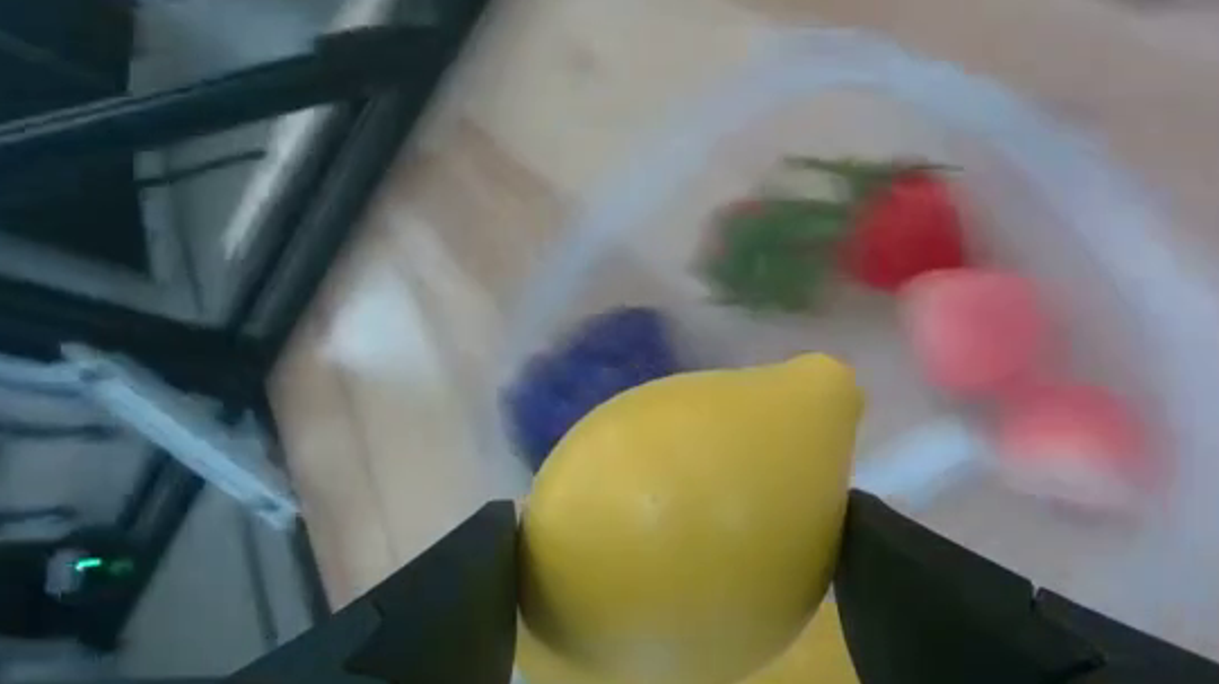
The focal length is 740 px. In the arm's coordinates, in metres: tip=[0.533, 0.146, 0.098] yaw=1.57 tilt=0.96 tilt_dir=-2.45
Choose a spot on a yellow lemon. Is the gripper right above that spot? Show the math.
Yellow lemon: pixel (687, 531)
Spot straight below the gripper: (677, 524)
Offset right in the image ≈ 0.012 m
Offset up in the image ≈ -0.004 m
Image right, in the arm's axes = (cos(yaw), sin(yaw)) = (cos(1.57), sin(1.57)) = (0.001, 1.000)
Image up, in the arm's axes = (-sin(yaw), cos(yaw)) = (-1.000, 0.001)
Move = offset right × image right + offset up × image up = 0.012 × (0.001, 1.000) + (-0.004) × (-1.000, 0.001) = (0.004, 0.012) m
Target = tip + move = (0.533, 0.146) + (0.004, 0.012) = (0.537, 0.158) m
Length of the move = √(0.004² + 0.012²) = 0.013 m
Lined up (within 0.02 m)? 0.013 < 0.02, so yes
